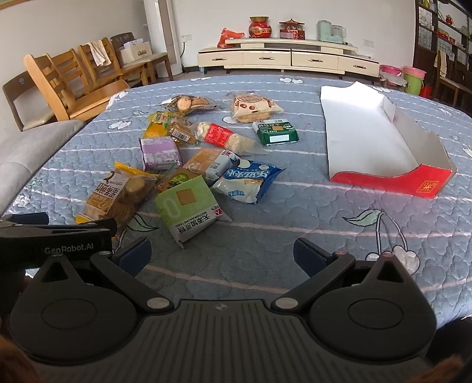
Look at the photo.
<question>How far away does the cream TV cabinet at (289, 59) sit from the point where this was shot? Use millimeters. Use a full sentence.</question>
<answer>From the viewpoint of this photo, the cream TV cabinet at (289, 59) is 2029 millimeters away.</answer>
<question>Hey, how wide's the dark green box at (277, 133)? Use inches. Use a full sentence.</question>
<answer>To fit around the dark green box at (277, 133), the fingers should spread 2.2 inches.</answer>
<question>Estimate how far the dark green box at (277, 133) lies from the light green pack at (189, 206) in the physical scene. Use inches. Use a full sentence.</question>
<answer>Measured point to point, the light green pack at (189, 206) and the dark green box at (277, 133) are 6.6 inches apart.</answer>
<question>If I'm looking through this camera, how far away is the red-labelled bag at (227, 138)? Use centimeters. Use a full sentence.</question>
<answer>Along the camera's viewing axis, the red-labelled bag at (227, 138) is 28.2 centimeters out.</answer>
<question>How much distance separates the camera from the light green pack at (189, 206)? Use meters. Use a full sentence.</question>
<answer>Looking through the camera, the light green pack at (189, 206) is about 0.209 meters away.</answer>
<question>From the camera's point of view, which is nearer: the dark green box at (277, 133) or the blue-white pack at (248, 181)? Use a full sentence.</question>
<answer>In the comparison between the dark green box at (277, 133) and the blue-white pack at (248, 181), the closer to the camera is the blue-white pack.</answer>
